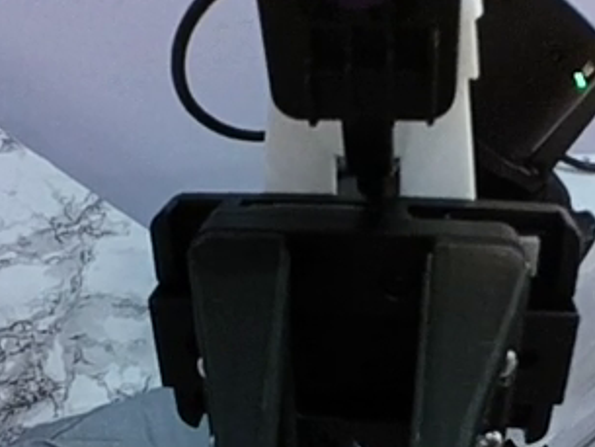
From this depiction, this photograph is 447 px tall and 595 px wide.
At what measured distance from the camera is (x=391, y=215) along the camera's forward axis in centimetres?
14.3

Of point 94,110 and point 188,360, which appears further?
point 94,110

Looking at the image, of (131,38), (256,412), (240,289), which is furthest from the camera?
(131,38)

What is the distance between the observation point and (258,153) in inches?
28.44

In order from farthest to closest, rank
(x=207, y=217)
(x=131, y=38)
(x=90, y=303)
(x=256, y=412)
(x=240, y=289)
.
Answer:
(x=131, y=38) > (x=90, y=303) > (x=207, y=217) > (x=240, y=289) > (x=256, y=412)

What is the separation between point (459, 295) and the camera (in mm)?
118

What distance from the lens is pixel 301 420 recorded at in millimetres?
153

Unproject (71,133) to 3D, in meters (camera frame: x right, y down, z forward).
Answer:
(-0.266, -0.109, 0.752)

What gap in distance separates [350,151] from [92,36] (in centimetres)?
64.3

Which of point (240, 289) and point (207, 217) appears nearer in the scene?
point (240, 289)

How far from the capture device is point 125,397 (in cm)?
47.1

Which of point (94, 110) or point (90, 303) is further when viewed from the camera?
point (94, 110)

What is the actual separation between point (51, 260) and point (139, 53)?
0.858 feet

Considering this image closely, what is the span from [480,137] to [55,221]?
50.5 cm

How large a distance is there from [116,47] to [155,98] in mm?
73

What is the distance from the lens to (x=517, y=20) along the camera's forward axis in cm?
19.2

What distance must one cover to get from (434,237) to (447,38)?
0.136ft

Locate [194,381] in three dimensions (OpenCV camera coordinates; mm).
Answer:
(-27, 40, 167)

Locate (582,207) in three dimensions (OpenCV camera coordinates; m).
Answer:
(0.130, -0.009, 0.286)

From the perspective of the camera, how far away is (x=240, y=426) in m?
0.102

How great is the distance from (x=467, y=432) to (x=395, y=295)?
45 millimetres

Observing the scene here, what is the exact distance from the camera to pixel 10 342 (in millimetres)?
468

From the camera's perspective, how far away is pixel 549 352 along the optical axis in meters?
0.154
